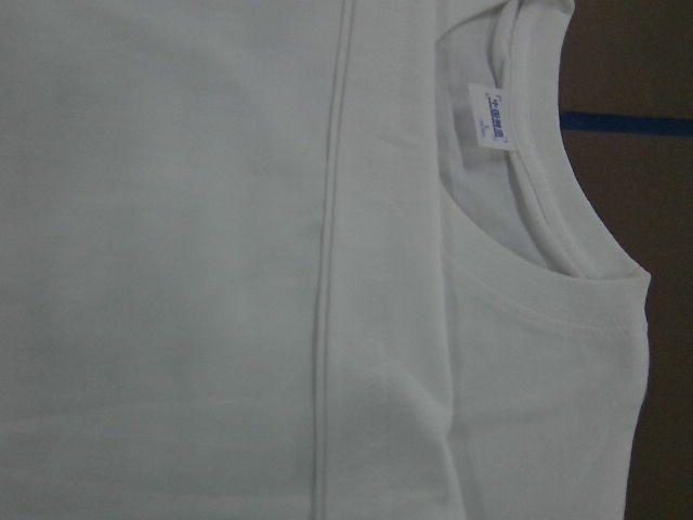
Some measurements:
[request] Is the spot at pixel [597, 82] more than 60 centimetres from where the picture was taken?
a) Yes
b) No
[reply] b)
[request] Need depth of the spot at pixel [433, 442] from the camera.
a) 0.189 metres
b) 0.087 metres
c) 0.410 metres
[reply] a)
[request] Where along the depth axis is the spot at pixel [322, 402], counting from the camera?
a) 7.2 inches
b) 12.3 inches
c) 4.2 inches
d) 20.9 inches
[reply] a)
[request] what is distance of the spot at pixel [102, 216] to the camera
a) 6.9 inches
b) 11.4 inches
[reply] a)
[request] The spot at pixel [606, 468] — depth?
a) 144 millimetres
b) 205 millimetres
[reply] b)
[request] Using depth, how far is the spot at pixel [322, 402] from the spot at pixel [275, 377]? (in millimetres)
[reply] 19 millimetres.
